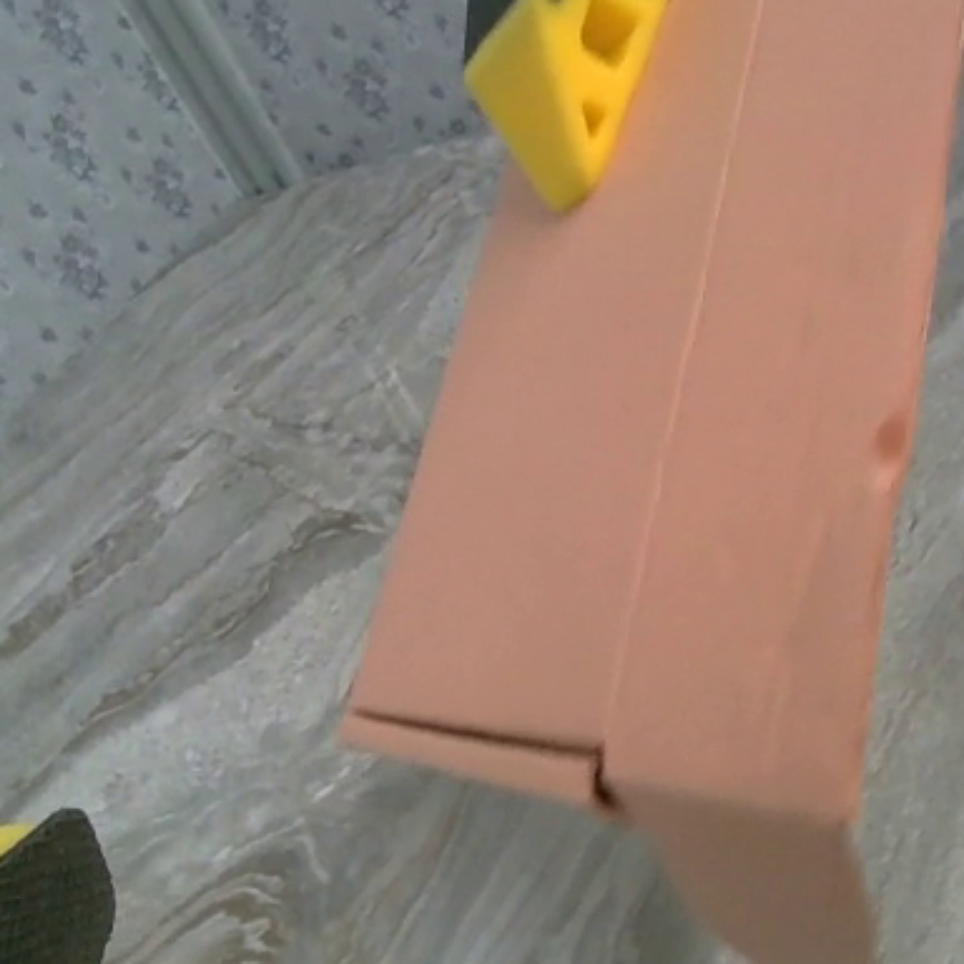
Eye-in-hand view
Query: how far in front of the tool tip is the box at pixel (696, 412), along the approach
Result: approx. 2.2 in
Query: Looking at the gripper, is the box at pixel (696, 412) off to its left or its right?
Result: right
